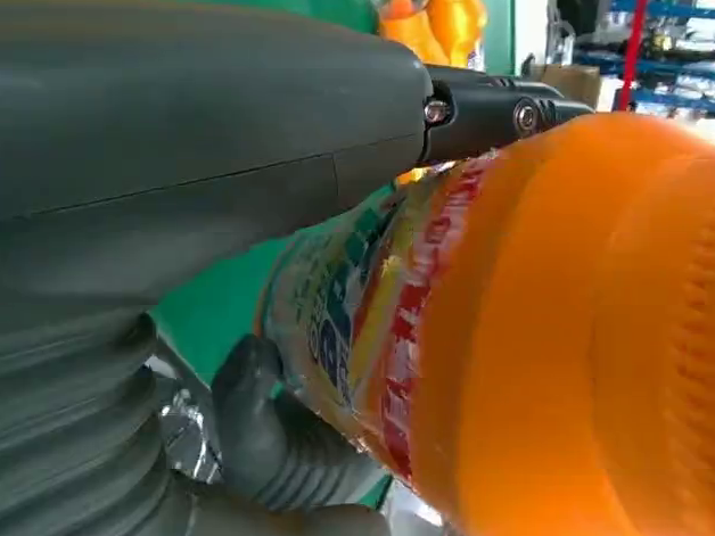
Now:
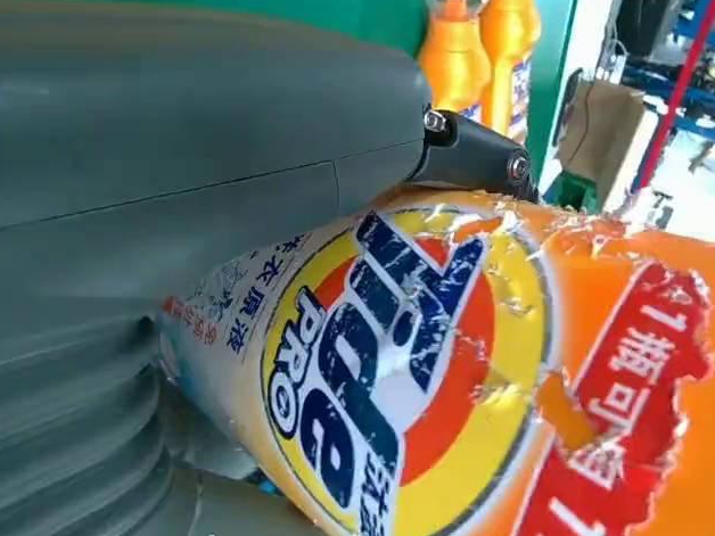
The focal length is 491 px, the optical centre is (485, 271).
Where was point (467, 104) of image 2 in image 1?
hidden
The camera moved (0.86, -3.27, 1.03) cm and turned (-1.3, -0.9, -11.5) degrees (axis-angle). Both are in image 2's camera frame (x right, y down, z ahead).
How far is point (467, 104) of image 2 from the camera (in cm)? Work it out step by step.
In image 1: hidden, so can't triangulate
Depth by eye ≈ 50.3 cm
